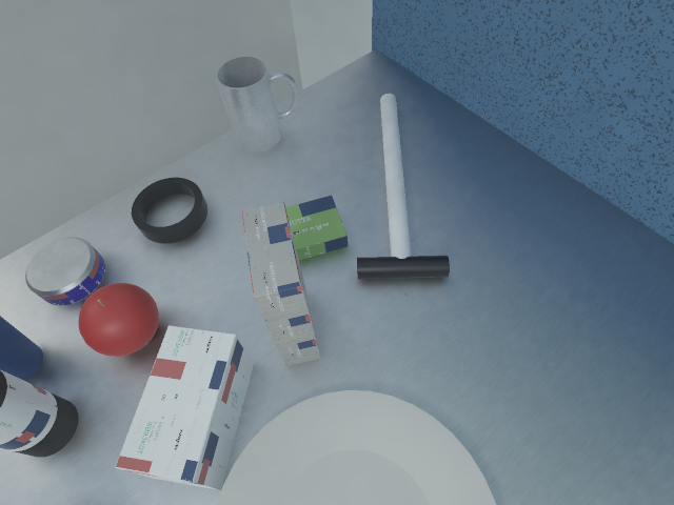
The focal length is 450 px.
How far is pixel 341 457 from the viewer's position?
45.1 centimetres

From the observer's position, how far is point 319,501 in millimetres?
431

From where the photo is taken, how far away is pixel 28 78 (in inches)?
30.08

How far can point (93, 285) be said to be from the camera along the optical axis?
1.854 ft

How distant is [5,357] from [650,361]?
0.685 meters

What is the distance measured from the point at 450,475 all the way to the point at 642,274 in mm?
341

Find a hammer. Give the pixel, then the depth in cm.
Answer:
(398, 215), 58.0 cm

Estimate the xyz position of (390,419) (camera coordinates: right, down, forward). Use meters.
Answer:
(0.054, 0.170, 0.459)

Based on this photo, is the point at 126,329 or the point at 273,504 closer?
the point at 273,504

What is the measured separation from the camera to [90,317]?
473mm

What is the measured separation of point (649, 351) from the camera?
493 mm

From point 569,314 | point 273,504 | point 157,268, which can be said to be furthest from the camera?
point 157,268

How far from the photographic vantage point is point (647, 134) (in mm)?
511

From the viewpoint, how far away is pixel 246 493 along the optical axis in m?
0.430

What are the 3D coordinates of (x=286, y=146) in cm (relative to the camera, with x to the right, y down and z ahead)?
(-7.7, -16.3, 69.3)

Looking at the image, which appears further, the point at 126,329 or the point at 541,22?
the point at 541,22

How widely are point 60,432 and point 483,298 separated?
1.585ft

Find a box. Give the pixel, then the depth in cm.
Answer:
(316,227), 57.5 cm

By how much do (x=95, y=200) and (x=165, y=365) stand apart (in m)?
0.721
